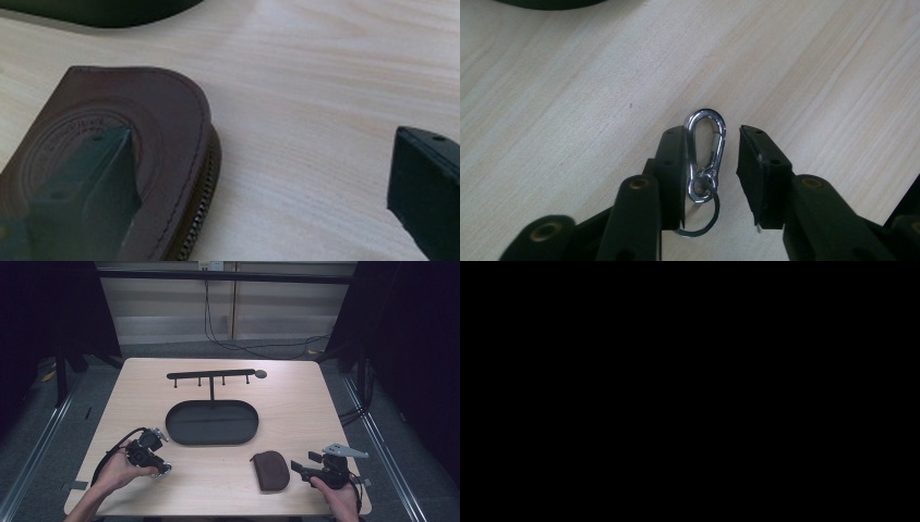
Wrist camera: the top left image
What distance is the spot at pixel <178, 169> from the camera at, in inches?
I'd estimate 5.6 in.

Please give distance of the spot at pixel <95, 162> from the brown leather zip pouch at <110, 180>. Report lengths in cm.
0.5 cm or so.

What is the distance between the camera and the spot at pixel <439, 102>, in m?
Approximately 0.164 m.

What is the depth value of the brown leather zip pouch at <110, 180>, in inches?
I'd say 3.3 in.

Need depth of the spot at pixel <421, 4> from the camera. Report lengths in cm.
It's 19.7 cm away.

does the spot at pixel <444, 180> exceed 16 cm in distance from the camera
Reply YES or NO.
NO

